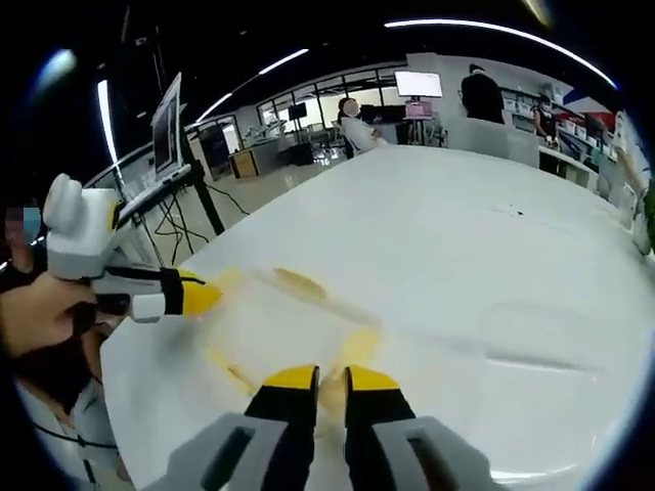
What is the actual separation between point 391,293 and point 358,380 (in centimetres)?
10.6

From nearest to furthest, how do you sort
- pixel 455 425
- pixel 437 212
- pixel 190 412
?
1. pixel 455 425
2. pixel 190 412
3. pixel 437 212

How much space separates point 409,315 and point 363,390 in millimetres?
93

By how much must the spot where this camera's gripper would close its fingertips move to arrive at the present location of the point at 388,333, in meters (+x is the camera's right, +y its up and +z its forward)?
(0.033, 0.001, 0.024)

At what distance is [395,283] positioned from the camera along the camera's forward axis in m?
0.19

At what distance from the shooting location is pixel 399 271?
0.675 ft

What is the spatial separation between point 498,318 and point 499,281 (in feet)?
0.15

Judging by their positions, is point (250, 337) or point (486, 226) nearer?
point (250, 337)

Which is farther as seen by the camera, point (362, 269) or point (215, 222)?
point (215, 222)

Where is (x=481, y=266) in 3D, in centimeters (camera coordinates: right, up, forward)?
(15.5, -0.5, 18.2)

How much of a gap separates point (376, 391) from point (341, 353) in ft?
0.22

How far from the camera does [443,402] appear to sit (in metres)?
0.10

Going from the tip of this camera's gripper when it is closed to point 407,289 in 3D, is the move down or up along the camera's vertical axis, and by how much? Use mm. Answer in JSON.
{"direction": "up", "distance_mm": 30}

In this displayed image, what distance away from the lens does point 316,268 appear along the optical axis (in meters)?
0.24

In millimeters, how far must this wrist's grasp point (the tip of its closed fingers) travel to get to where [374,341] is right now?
32

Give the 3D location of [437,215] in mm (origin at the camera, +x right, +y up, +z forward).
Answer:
(154, 66, 278)

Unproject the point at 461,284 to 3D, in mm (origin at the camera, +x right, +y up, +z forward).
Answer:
(121, -22, 172)

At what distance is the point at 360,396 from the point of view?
0.08 meters

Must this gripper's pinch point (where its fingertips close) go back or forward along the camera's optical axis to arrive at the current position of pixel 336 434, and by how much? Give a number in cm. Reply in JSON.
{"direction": "back", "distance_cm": 2.6}

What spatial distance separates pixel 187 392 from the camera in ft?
0.43

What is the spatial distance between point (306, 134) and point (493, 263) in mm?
4995

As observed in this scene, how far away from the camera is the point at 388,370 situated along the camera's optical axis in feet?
0.42

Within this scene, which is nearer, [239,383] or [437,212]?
[239,383]

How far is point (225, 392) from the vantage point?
0.429 feet

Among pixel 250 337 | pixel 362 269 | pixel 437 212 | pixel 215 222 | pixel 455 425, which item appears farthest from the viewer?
pixel 215 222

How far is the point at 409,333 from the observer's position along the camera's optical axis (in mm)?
147

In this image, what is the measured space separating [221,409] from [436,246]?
260 millimetres
